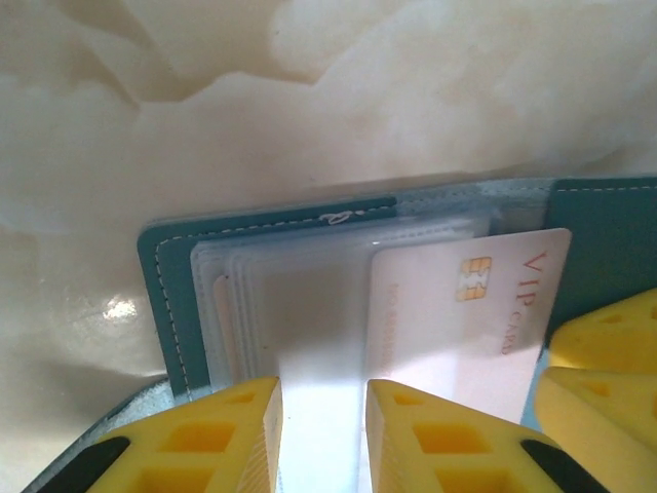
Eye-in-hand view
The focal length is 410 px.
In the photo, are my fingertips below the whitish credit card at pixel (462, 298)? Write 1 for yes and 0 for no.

1

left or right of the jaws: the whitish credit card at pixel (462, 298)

Right

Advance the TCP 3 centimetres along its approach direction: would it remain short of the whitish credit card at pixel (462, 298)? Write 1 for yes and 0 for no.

0

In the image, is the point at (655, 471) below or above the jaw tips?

Below

